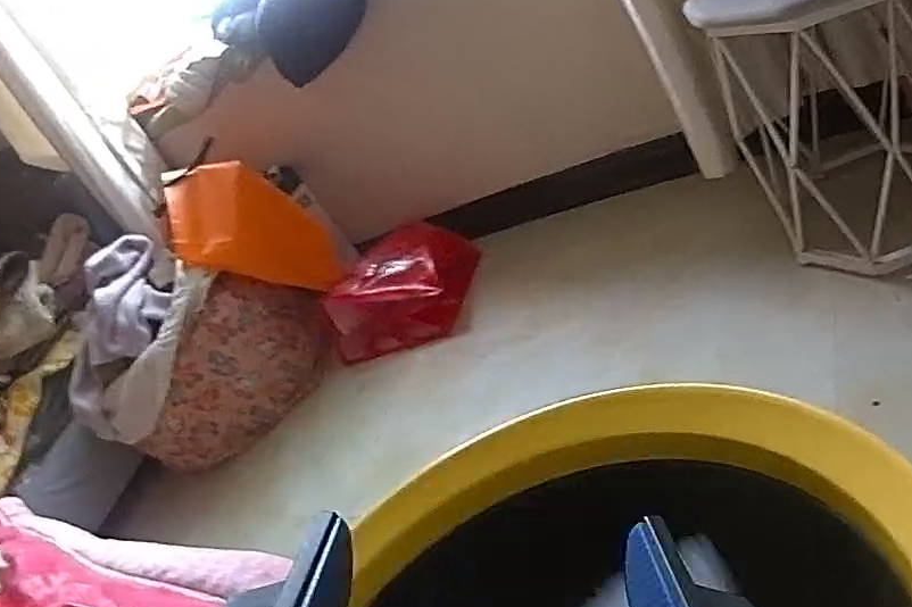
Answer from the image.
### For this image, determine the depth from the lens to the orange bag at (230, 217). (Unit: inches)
I'd estimate 56.9 in.

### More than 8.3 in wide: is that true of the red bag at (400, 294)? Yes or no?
Yes.

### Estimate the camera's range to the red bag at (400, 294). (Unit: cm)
146.9 cm or so.

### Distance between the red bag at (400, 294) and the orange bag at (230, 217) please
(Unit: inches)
Around 16.6 in.

